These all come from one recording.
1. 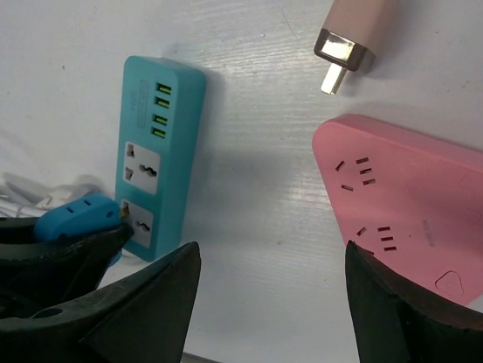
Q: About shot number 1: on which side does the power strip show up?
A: left
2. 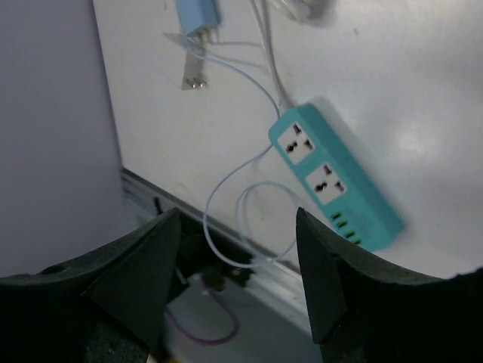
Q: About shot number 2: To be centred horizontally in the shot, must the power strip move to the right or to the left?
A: left
